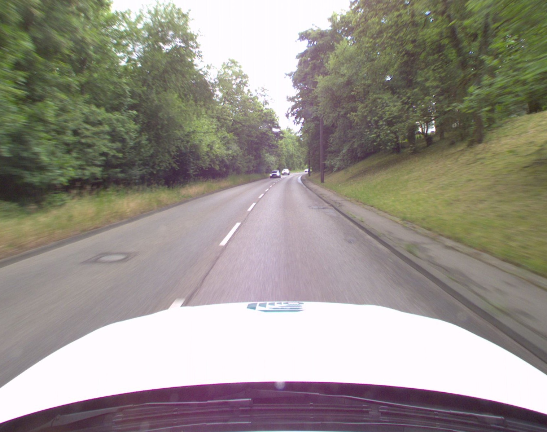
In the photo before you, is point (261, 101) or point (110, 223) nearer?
point (110, 223)

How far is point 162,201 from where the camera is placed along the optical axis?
48.0 feet

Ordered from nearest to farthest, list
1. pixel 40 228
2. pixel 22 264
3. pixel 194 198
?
1. pixel 22 264
2. pixel 40 228
3. pixel 194 198

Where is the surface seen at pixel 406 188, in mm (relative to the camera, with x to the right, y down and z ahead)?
(5219, -1121, 13815)

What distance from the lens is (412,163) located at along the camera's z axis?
19605mm

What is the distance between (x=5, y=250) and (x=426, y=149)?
23.4 m

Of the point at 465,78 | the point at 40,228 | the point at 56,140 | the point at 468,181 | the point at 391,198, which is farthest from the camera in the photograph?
the point at 465,78

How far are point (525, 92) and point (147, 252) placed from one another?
915cm

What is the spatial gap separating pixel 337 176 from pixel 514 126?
1723 cm

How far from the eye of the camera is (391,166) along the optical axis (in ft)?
74.9

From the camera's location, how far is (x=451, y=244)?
21.6ft

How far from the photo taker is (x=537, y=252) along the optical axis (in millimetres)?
5102

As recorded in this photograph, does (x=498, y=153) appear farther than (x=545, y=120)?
No

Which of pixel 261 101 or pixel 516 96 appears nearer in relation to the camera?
pixel 516 96

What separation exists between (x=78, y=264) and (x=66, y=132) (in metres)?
6.12

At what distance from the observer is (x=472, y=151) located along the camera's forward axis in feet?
49.3

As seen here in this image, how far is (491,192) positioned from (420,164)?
9.84 m

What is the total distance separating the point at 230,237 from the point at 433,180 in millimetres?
8734

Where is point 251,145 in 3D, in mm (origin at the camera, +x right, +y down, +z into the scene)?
(-3931, -12451, 60408)

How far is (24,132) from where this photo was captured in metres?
8.77

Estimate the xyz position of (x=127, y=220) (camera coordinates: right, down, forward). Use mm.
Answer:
(-4273, 92, 10263)

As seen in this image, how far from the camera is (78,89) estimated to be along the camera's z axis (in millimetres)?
10939

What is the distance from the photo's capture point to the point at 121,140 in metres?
13.6
